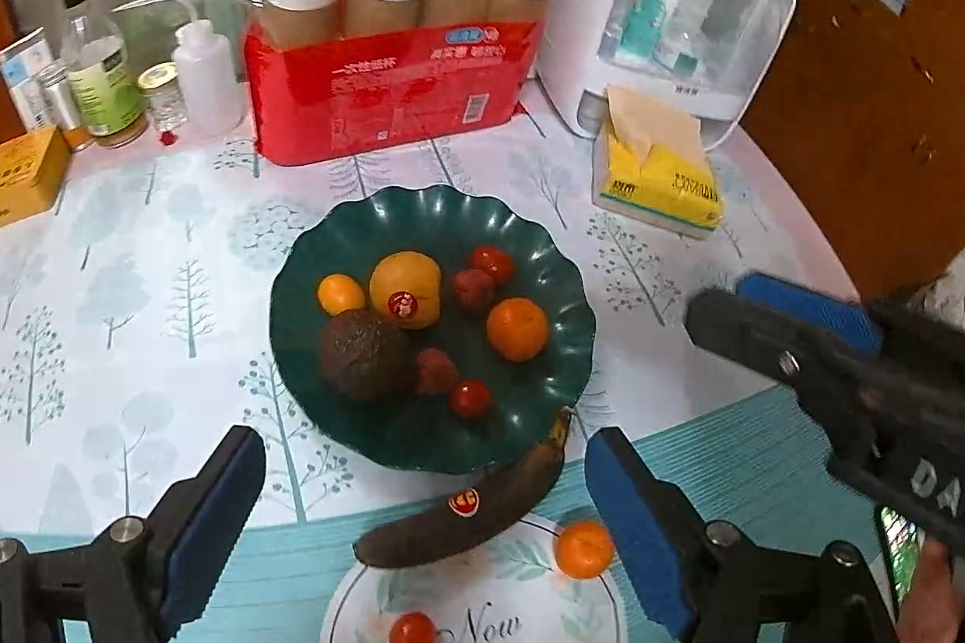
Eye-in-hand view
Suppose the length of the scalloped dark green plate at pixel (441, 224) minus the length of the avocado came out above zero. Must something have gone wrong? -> No
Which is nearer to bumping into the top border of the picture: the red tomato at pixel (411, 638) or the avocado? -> The avocado
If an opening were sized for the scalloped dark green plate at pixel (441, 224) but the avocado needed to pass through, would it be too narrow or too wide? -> Too wide
